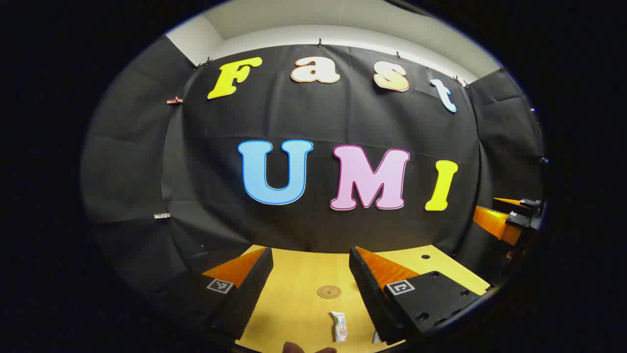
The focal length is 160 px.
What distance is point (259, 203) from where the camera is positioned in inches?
27.37

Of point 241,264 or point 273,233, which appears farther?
point 273,233

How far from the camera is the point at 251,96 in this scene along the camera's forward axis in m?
0.64

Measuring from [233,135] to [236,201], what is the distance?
14.39 inches

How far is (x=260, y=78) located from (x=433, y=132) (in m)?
0.94

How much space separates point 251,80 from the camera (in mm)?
636

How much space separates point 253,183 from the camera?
0.67 m

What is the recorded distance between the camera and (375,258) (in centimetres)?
11.6

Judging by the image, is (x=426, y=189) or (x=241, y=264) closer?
(x=241, y=264)

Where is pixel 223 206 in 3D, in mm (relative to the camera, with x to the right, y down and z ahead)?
(-453, 157, 686)

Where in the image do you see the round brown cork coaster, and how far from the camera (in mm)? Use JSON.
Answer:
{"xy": [328, 291], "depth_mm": 446}

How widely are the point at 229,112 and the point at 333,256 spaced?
1017 millimetres

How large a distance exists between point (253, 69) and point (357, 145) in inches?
29.74

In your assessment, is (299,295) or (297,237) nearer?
(299,295)

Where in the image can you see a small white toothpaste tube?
(338, 326)

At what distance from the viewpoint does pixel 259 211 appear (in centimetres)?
70.4

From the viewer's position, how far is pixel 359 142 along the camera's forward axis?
63.9cm

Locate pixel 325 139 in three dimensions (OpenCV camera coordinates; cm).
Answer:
(5.3, -19.0, 64.9)

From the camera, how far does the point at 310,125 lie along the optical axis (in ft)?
2.12

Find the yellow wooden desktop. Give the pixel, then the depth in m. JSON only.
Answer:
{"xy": [299, 294], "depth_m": 0.425}
